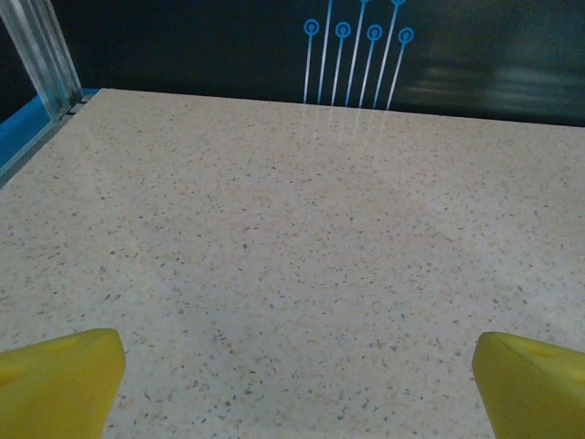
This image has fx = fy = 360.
Prompt: Let me check the distance from the point at [101, 224] to the point at [112, 69].
Options: 27 centimetres | 6 centimetres | 3 centimetres | 12 centimetres
Response: 27 centimetres

Prompt: what depth is the point at [533, 385] at
Options: 7 centimetres | 4 centimetres
Response: 7 centimetres

Prompt: Depth of the point at [112, 69] from the viewer?
Options: 99 centimetres | 46 centimetres
Response: 46 centimetres

Prompt: Can you see whether the point at [101, 224] or the point at [280, 101] is farther from the camera?
Options: the point at [101, 224] | the point at [280, 101]
Response: the point at [280, 101]

Prompt: The point at [493, 169] or the point at [422, 372], which one's closer?
Options: the point at [422, 372] | the point at [493, 169]
Response: the point at [422, 372]

